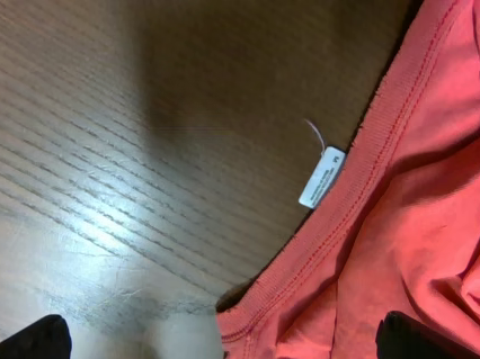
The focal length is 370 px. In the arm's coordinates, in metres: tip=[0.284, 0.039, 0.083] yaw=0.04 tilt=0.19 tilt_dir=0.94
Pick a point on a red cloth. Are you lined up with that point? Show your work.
Red cloth: pixel (438, 238)
Going straight down, the gripper lands at: (201, 214)
Offset right in the picture ≈ 0.110 m
Offset up in the picture ≈ -0.005 m
Picture right, in the arm's axes = (cos(yaw), sin(yaw)) = (cos(0.04), sin(0.04)) = (0.999, 0.040)
Picture up, in the arm's axes = (-sin(yaw), cos(yaw)) = (-0.040, 0.999)
Move = offset right × picture right + offset up × picture up = 0.110 × (0.999, 0.040) + (-0.005) × (-0.040, 0.999) = (0.110, -0.001) m
Target = tip + move = (0.284, 0.039) + (0.110, -0.001) = (0.394, 0.038) m
Length of the move = √(0.110² + (-0.001)²) = 0.110 m
Lined up (within 0.02 m)? 0.110 ≥ 0.02, so no
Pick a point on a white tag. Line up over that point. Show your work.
White tag: pixel (328, 168)
Going straight down, the gripper lands at: (201, 214)
Offset right in the picture ≈ 0.064 m
Offset up in the picture ≈ 0.022 m
Picture right, in the arm's axes = (cos(yaw), sin(yaw)) = (cos(0.04), sin(0.04)) = (0.999, 0.040)
Picture up, in the arm's axes = (-sin(yaw), cos(yaw)) = (-0.040, 0.999)
Move = offset right × picture right + offset up × picture up = 0.064 × (0.999, 0.040) + 0.022 × (-0.040, 0.999) = (0.063, 0.025) m
Target = tip + move = (0.284, 0.039) + (0.063, 0.025) = (0.347, 0.064) m
Length of the move = √(0.063² + 0.025²) = 0.068 m
Lined up already (within 0.02 m)? 0.068 ≥ 0.02, so no
